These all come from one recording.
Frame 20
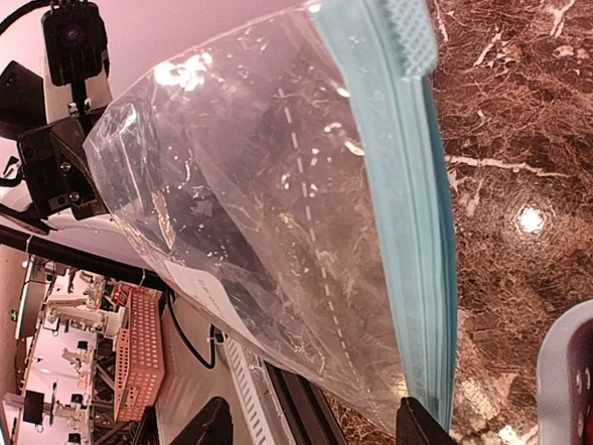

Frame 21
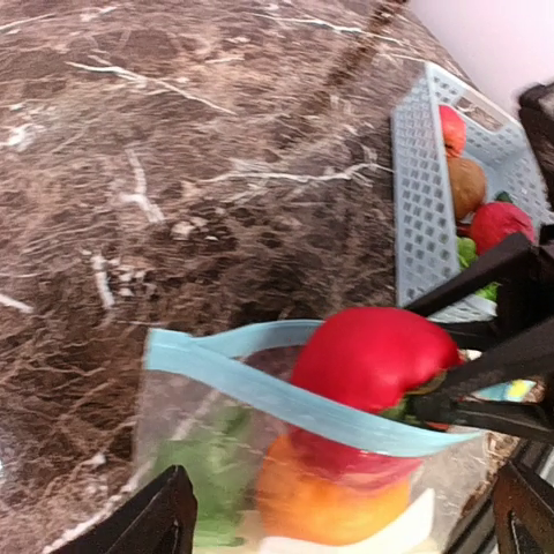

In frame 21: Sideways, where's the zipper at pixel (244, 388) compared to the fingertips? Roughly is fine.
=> Around 3 cm left.
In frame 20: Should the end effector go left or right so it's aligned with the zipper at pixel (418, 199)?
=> From what I can see, right.
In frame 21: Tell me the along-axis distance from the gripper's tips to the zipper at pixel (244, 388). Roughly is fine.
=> Approximately 4 cm.
